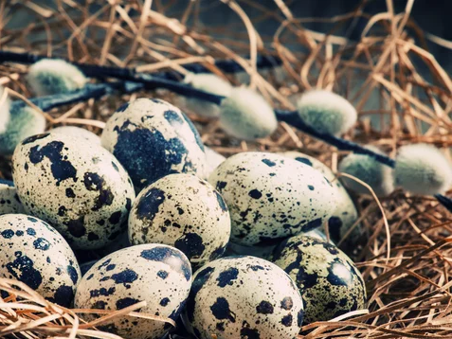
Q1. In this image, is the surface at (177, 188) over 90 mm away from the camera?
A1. yes

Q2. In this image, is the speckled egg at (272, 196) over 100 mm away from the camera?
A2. yes

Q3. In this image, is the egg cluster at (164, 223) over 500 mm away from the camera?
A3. no

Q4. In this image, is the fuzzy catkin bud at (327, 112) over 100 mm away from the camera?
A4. yes

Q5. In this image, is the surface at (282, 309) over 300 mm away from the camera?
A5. no

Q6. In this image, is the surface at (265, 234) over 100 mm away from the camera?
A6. yes

